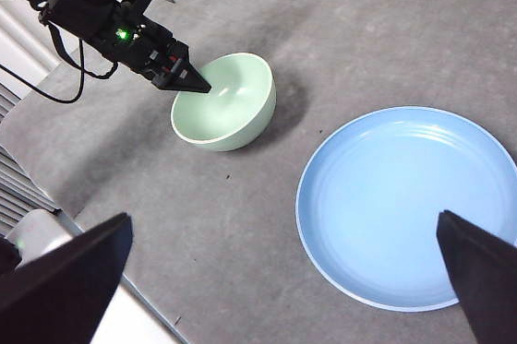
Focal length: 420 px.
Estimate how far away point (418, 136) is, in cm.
42.6
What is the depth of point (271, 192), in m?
0.45
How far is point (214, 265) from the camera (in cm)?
42.7
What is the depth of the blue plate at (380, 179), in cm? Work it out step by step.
Real span ≈ 19.7 cm
Opposite edges: (329, 280), (485, 131)
Span in pixels = sqrt((485 - 329)^2 + (280 - 131)^2) = 216 px
Distance = focal length * real span / span in pixels = 420 * 19.7 / 216 = 38.3 cm
